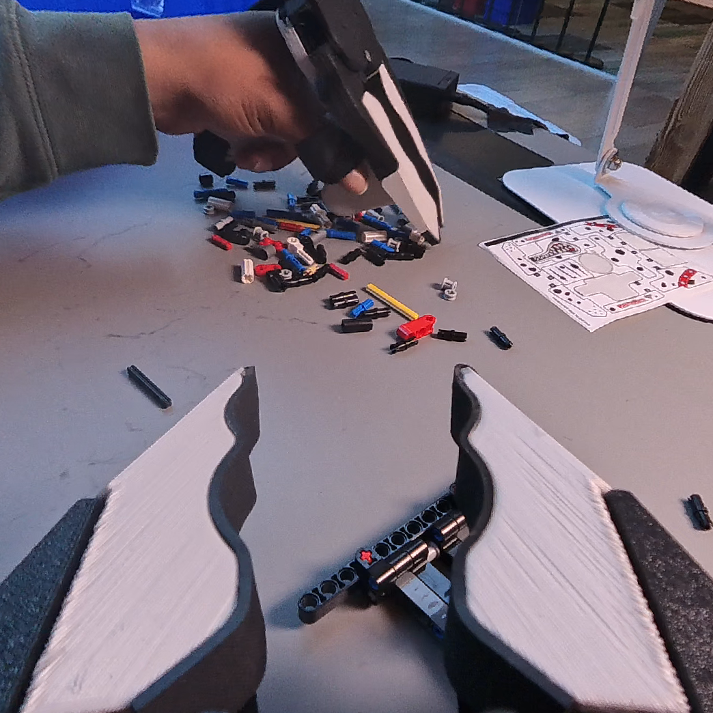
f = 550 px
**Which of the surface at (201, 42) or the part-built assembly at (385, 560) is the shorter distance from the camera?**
part-built assembly at (385, 560)

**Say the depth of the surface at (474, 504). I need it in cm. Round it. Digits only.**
10

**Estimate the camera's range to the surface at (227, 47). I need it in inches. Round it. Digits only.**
12

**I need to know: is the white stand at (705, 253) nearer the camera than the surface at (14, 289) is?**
No

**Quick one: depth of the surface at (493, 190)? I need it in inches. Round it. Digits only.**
19

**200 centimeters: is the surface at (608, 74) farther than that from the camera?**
Yes

